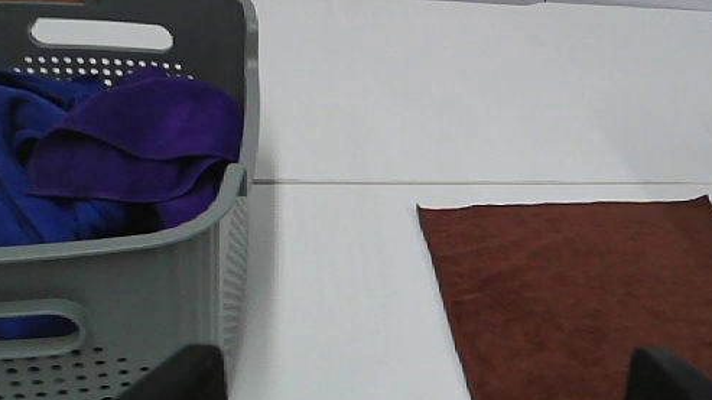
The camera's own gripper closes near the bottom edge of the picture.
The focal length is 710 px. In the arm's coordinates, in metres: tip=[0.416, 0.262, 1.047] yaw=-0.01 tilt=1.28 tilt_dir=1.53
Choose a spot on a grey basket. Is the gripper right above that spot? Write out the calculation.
Grey basket: at (150, 293)
Spot straight below the gripper: below the image
Gap right in the image ~ -0.118 m
Gap up in the image ~ 0.181 m
Image right, in the arm's axes = (cos(yaw), sin(yaw)) = (cos(-0.01), sin(-0.01)) = (1.000, -0.010)
Image up, in the arm's axes = (-sin(yaw), cos(yaw)) = (0.010, 1.000)
Move = gap right * image right + gap up * image up = -0.118 * (1.000, -0.010) + 0.181 * (0.010, 1.000) = (-0.116, 0.182) m
New position = tip + move = (0.416, 0.262) + (-0.116, 0.182) = (0.300, 0.444) m
Distance to move = sqrt((-0.116)**2 + 0.182**2) = 0.216 m
Lined up (within 0.02 m)? 0.216 >= 0.02, so no
